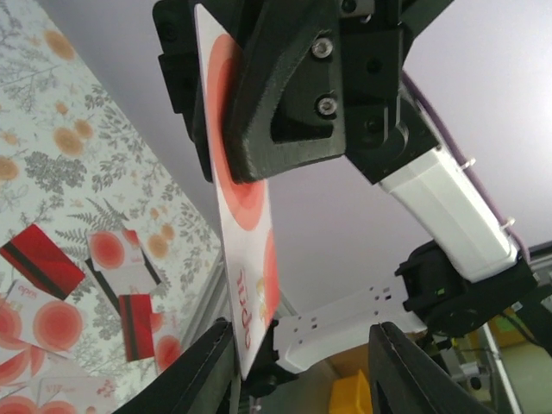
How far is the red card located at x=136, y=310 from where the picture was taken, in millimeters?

Estimated at 503 mm.

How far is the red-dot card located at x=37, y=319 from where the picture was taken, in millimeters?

Estimated at 384 mm.

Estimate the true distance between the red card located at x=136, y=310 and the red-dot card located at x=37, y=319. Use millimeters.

Approximately 132 mm.

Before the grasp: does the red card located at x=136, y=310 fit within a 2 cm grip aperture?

No

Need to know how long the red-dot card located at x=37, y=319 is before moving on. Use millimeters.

Around 82 mm long.

